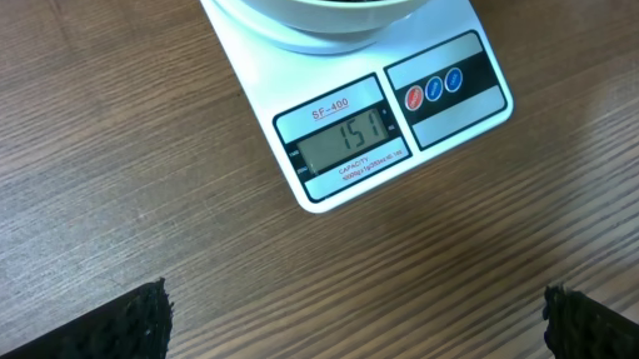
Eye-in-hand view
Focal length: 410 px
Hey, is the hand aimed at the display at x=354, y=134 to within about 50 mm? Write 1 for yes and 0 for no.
1

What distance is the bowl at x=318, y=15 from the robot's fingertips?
122 mm.

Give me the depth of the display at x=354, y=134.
241 mm.

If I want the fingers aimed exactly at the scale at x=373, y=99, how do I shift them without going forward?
Right 3 mm, then up 0 mm.

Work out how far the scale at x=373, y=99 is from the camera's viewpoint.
243 mm.

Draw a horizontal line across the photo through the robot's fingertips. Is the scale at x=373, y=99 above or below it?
Above.

